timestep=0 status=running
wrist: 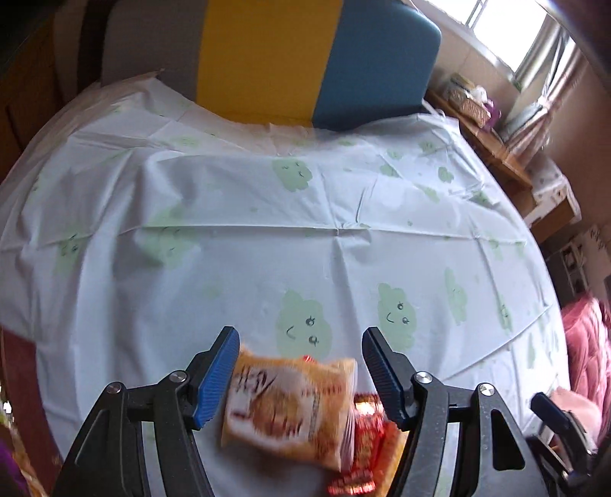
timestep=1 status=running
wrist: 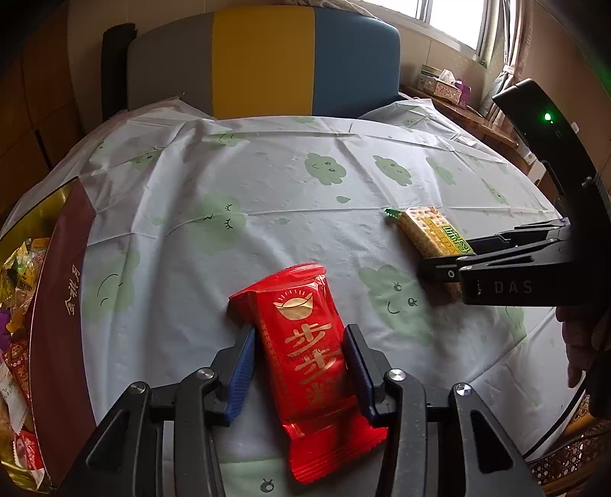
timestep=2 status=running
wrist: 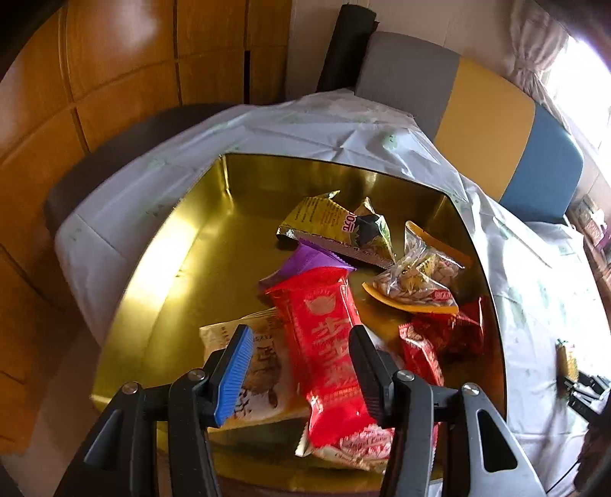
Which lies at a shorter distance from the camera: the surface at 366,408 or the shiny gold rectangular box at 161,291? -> the surface at 366,408
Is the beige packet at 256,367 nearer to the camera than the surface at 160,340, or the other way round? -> the beige packet at 256,367
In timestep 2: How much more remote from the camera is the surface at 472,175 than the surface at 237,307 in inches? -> around 20.7 inches
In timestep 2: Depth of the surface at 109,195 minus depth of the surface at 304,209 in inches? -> around 1.8 inches
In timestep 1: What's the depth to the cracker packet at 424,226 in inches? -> around 6.7 inches
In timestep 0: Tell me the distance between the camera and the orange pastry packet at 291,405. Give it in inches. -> around 4.7 inches
